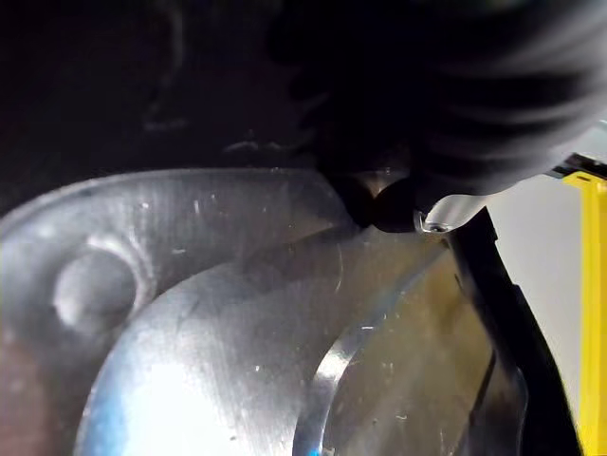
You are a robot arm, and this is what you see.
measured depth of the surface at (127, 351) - 111 millimeters.
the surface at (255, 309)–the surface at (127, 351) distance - 51 millimeters.
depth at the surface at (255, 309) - 133 millimeters.
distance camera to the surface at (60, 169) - 93 millimeters.
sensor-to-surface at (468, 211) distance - 95 millimeters.
